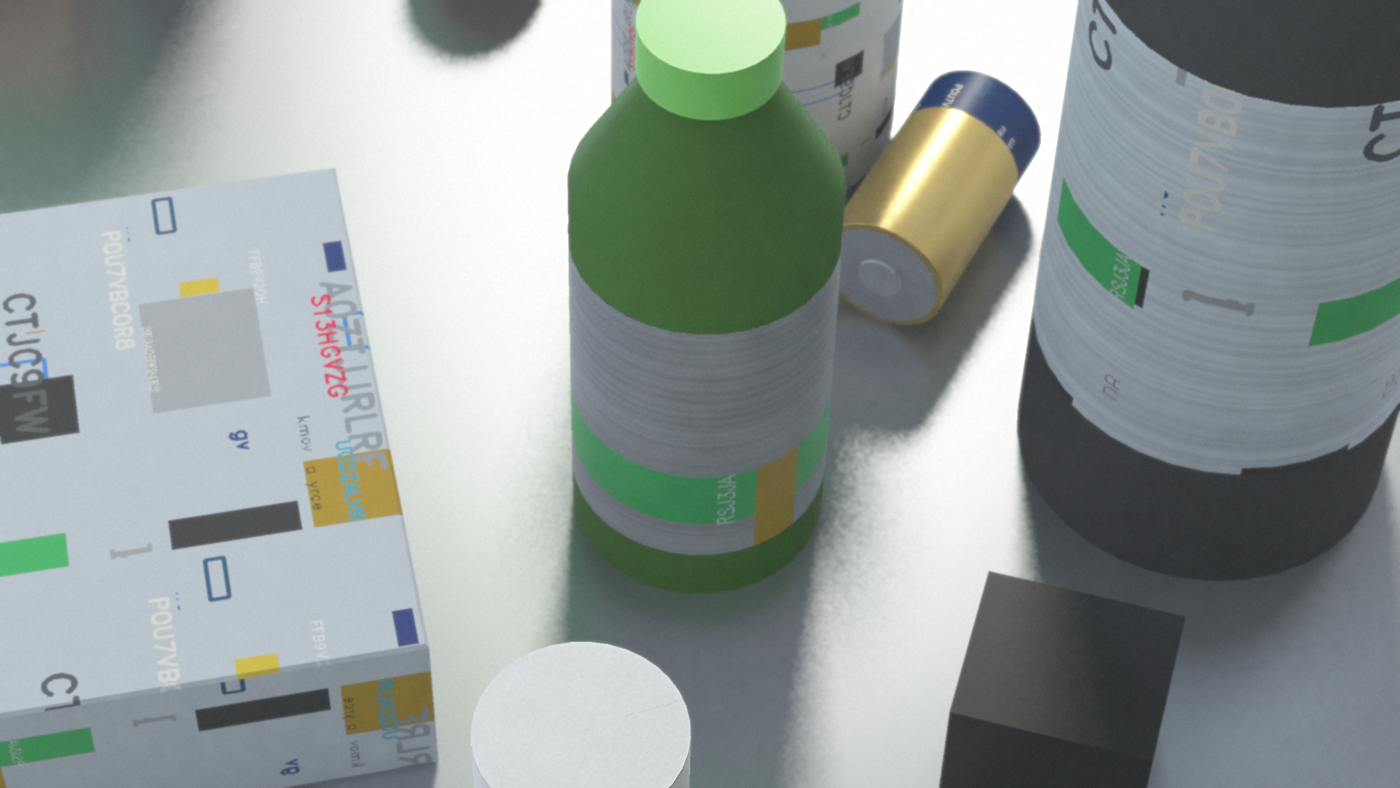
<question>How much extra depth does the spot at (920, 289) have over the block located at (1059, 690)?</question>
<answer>By about 0.108 m.</answer>
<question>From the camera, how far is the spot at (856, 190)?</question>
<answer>It's roughly 0.819 m from the lens.</answer>
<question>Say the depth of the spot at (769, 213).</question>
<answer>The depth is 0.652 m.</answer>
